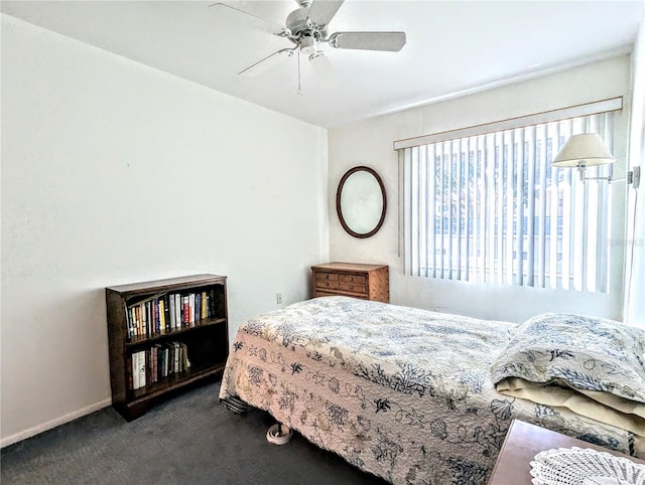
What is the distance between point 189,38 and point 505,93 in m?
2.65

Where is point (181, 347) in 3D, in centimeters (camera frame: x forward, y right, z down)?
(260, -112, 84)

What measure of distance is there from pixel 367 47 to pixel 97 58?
75.0 inches

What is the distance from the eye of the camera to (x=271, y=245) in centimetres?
361

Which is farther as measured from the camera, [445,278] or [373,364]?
[445,278]

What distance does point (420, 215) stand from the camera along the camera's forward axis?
3.51 m

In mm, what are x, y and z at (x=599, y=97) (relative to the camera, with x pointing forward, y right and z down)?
(2525, 2137, -1125)

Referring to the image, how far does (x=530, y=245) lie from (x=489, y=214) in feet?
1.41

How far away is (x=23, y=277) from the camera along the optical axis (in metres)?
2.02

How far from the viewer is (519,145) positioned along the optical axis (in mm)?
2850

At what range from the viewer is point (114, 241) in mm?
2412

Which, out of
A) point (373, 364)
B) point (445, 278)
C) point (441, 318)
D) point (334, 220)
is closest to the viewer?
point (373, 364)

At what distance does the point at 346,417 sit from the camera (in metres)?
1.59

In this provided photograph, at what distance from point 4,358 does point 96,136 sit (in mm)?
1526

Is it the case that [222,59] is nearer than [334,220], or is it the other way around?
[222,59]

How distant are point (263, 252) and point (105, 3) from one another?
2301mm

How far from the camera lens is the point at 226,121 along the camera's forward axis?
314 centimetres

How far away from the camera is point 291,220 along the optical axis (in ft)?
12.6

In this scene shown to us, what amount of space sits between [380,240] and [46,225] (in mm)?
3038

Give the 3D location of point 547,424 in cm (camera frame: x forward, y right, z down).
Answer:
(111, 77, 62)

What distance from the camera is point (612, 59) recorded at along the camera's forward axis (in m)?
2.47

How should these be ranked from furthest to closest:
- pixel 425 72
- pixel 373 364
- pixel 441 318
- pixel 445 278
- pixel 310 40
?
pixel 445 278, pixel 425 72, pixel 441 318, pixel 310 40, pixel 373 364

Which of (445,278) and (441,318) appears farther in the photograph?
(445,278)
